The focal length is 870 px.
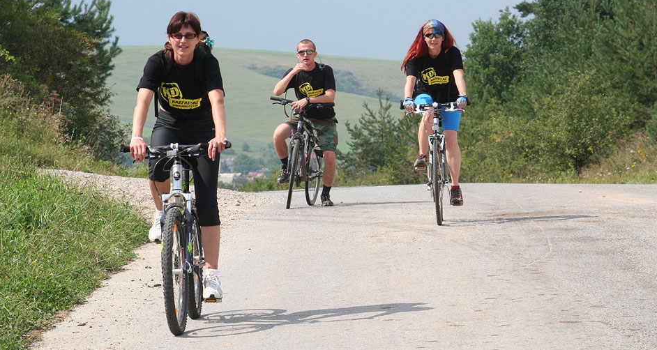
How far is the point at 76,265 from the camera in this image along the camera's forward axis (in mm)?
7226

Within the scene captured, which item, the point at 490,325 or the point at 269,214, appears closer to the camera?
the point at 490,325

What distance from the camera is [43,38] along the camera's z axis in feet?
109

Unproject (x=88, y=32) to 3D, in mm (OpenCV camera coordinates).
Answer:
(-11634, -6906, 42178)

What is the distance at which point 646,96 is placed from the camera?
3629 centimetres

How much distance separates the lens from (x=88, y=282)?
690 cm

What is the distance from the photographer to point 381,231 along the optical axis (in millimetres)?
9550

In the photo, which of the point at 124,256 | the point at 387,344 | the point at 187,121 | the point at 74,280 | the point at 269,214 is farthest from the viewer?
the point at 269,214

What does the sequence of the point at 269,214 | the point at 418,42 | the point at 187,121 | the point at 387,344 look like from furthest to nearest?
1. the point at 269,214
2. the point at 418,42
3. the point at 187,121
4. the point at 387,344

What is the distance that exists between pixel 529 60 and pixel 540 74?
2436 centimetres

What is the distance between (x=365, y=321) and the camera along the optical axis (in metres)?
5.43

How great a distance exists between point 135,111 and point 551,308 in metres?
2.92

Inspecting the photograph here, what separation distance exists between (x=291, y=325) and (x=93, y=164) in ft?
39.7

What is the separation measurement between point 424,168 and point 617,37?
29170 mm

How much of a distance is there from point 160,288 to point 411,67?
4413 mm

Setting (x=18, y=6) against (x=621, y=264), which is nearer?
(x=621, y=264)

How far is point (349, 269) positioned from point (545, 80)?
4277cm

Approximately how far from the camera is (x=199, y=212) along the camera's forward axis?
5673 mm

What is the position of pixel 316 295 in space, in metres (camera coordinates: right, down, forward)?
(-0.08, 0.87, 6.31)

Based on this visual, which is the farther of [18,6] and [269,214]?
[18,6]

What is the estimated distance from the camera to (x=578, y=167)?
39.1 meters

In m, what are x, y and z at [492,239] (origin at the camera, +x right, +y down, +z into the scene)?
(1.63, 0.64, 8.71)

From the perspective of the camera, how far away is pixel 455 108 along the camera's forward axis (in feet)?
31.5
